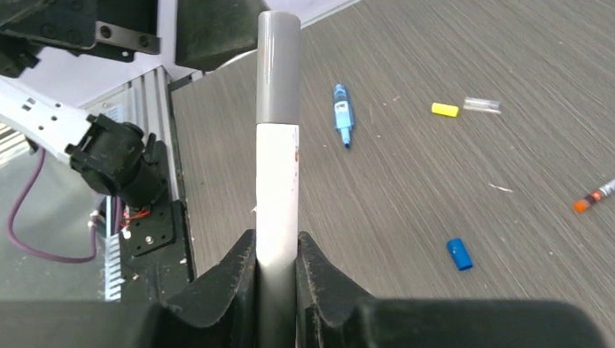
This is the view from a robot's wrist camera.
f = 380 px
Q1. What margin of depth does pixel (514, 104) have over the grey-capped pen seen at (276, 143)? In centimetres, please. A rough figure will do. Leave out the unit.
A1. 38

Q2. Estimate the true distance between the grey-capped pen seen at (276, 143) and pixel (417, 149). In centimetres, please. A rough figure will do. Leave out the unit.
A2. 41

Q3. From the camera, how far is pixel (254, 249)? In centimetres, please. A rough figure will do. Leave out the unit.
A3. 12

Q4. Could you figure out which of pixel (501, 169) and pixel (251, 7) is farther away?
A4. pixel (501, 169)

